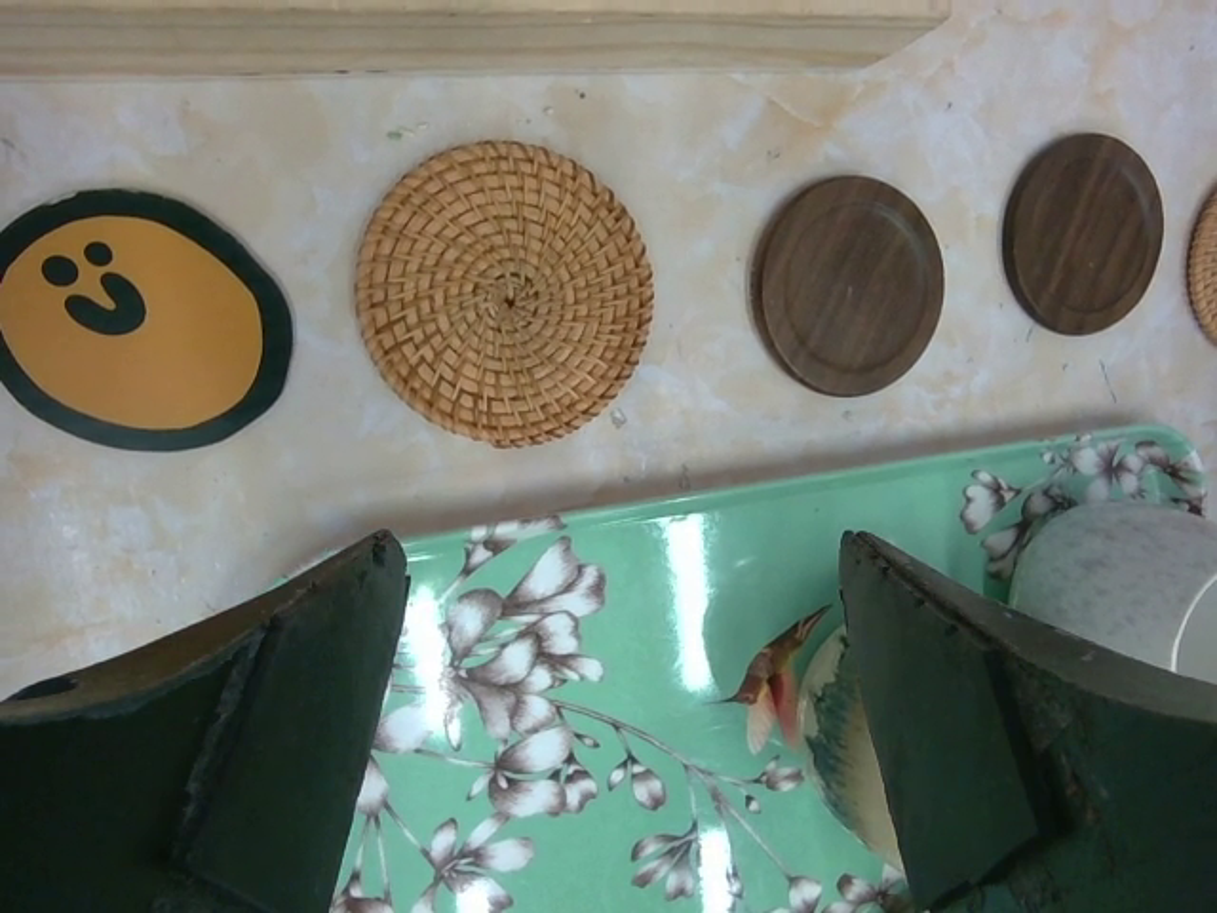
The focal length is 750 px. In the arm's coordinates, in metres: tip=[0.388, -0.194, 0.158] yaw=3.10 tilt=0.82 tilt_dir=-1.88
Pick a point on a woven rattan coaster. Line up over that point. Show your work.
Woven rattan coaster: at (504, 295)
Where the gripper would land: (523, 478)
Error right in the picture: about -0.008 m
Error up in the picture: about 0.068 m
Picture right, in the arm's axes = (cos(yaw), sin(yaw)) = (cos(3.10), sin(3.10)) = (-0.999, 0.042)
Picture up, in the arm's axes = (-sin(yaw), cos(yaw)) = (-0.042, -0.999)
Move = error right * picture right + error up * picture up = -0.008 * (-0.999, 0.042) + 0.068 * (-0.042, -0.999) = (0.005, -0.068) m
Goal = tip + move = (0.388, -0.194) + (0.005, -0.068) = (0.393, -0.262) m
Length of the move = sqrt(0.005^2 + (-0.068)^2) = 0.068 m
Lined up before moving (within 0.02 m)? 0.068 >= 0.02, so no
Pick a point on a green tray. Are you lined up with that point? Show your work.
Green tray: at (560, 765)
Where the gripper would land: (523, 478)
Error right in the picture: about 0.013 m
Error up in the picture: about -0.119 m
Picture right, in the arm's axes = (cos(yaw), sin(yaw)) = (cos(3.10), sin(3.10)) = (-0.999, 0.042)
Picture up, in the arm's axes = (-sin(yaw), cos(yaw)) = (-0.042, -0.999)
Move = error right * picture right + error up * picture up = 0.013 * (-0.999, 0.042) + (-0.119) * (-0.042, -0.999) = (-0.008, 0.119) m
Goal = tip + move = (0.388, -0.194) + (-0.008, 0.119) = (0.380, -0.075) m
Length of the move = sqrt((-0.008)^2 + 0.119^2) = 0.119 m
Lined up (within 0.02 m)? 0.119 >= 0.02, so no
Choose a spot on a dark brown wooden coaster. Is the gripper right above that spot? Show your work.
Dark brown wooden coaster: at (1084, 210)
Where the gripper would land: (523, 478)
Error right in the picture: about 0.256 m
Error up in the picture: about 0.116 m
Picture right, in the arm's axes = (cos(yaw), sin(yaw)) = (cos(3.10), sin(3.10)) = (-0.999, 0.042)
Picture up, in the arm's axes = (-sin(yaw), cos(yaw)) = (-0.042, -0.999)
Move = error right * picture right + error up * picture up = 0.256 * (-0.999, 0.042) + 0.116 * (-0.042, -0.999) = (-0.261, -0.105) m
Goal = tip + move = (0.388, -0.194) + (-0.261, -0.105) = (0.127, -0.299) m
Length of the move = sqrt((-0.261)^2 + (-0.105)^2) = 0.281 m
Lined up (within 0.02 m)? 0.281 >= 0.02, so no
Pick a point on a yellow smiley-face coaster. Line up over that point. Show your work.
Yellow smiley-face coaster: at (145, 328)
Where the gripper would land: (523, 478)
Error right in the picture: about -0.124 m
Error up in the picture: about 0.054 m
Picture right, in the arm's axes = (cos(yaw), sin(yaw)) = (cos(3.10), sin(3.10)) = (-0.999, 0.042)
Picture up, in the arm's axes = (-sin(yaw), cos(yaw)) = (-0.042, -0.999)
Move = error right * picture right + error up * picture up = -0.124 * (-0.999, 0.042) + 0.054 * (-0.042, -0.999) = (0.122, -0.059) m
Goal = tip + move = (0.388, -0.194) + (0.122, -0.059) = (0.510, -0.253) m
Length of the move = sqrt(0.122^2 + (-0.059)^2) = 0.136 m
Lined up before moving (within 0.02 m)? 0.136 >= 0.02, so no
